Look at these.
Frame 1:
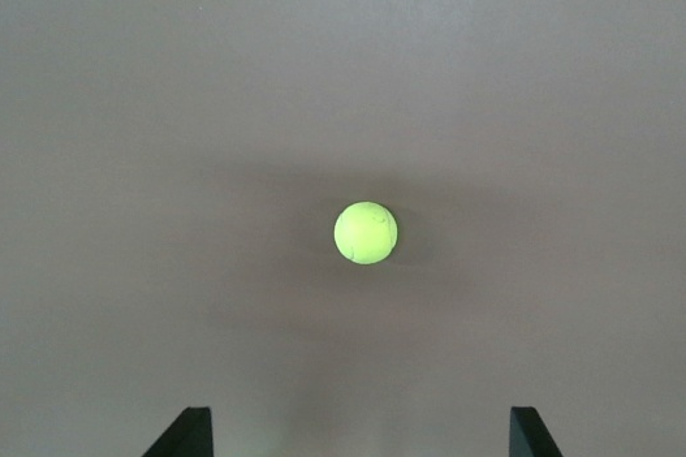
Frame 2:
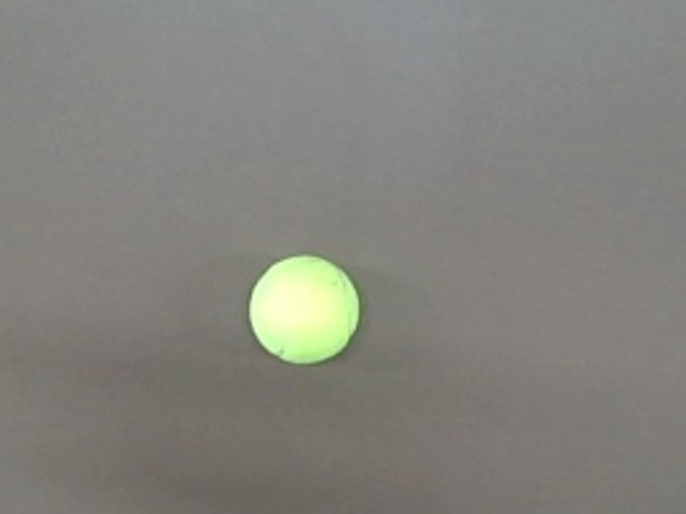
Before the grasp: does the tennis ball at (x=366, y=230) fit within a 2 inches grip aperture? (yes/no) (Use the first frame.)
no
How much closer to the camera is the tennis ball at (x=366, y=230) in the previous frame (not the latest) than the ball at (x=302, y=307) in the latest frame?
3.1 inches
